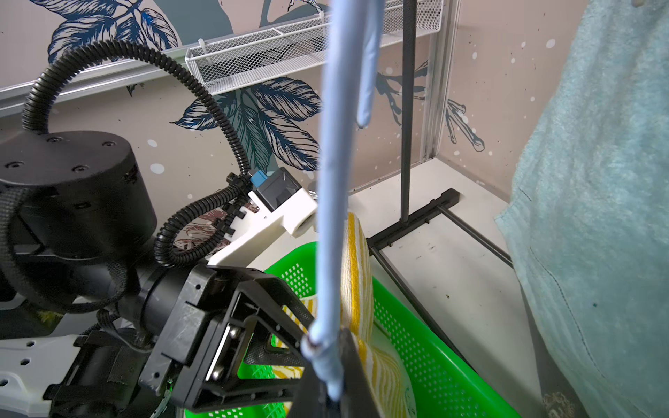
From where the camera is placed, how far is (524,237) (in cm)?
31.6

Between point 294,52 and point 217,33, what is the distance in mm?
136

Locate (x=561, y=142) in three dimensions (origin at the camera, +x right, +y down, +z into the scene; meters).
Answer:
(0.233, -0.061, 0.238)

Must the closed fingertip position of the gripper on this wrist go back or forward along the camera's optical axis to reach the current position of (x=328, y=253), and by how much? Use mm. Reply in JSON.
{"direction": "back", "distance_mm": 37}

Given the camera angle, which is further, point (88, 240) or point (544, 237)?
point (544, 237)

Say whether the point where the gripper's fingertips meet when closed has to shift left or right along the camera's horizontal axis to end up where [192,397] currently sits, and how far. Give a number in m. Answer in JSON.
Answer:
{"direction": "left", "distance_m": 0.074}

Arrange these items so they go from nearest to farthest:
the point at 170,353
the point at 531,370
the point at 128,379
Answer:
1. the point at 170,353
2. the point at 128,379
3. the point at 531,370

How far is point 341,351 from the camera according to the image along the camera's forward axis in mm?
80

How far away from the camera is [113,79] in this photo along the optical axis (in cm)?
37.1

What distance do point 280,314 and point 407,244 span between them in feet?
1.31

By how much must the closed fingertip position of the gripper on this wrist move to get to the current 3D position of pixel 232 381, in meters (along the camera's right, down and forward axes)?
(-0.058, 0.044, 0.040)

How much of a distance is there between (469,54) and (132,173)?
0.66m

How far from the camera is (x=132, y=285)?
0.16 metres

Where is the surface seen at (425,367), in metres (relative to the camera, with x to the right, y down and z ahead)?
(0.116, 0.188, 0.293)

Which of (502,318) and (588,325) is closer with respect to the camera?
(588,325)

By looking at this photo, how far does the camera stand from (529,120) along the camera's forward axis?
0.47m

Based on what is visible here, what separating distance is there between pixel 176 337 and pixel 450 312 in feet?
1.29

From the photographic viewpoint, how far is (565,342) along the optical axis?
218mm

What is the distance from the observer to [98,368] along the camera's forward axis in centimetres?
27.3

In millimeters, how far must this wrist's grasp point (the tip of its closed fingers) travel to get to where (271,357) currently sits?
114

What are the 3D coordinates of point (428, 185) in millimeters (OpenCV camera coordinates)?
(252, -51, 614)

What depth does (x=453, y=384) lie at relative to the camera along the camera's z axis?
264 millimetres

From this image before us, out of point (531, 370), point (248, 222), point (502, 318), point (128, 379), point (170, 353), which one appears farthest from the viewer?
point (502, 318)

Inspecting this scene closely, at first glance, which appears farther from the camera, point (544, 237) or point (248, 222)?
point (544, 237)

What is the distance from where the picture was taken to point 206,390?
130 millimetres

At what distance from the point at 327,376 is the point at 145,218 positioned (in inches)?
6.37

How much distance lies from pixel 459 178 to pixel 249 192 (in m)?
0.59
